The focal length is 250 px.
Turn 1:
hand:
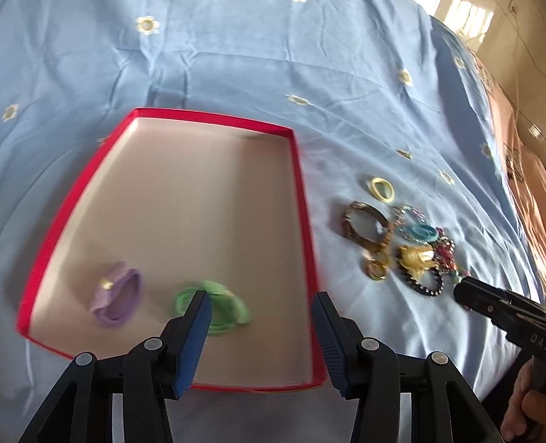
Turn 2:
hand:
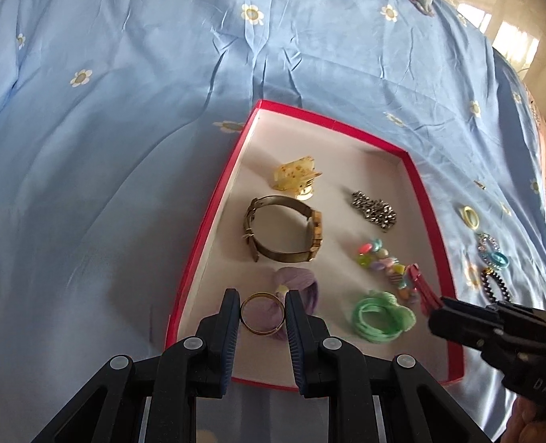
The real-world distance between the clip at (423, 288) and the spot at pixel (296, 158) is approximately 18 centimeters.
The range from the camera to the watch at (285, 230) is 20 centimeters.
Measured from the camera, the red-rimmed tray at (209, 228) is 16 centimeters away.
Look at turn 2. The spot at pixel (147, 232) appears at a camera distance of 16 centimeters.
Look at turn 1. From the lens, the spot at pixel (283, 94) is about 40 centimeters away.
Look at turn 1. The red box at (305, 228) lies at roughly 21 centimeters from the camera.
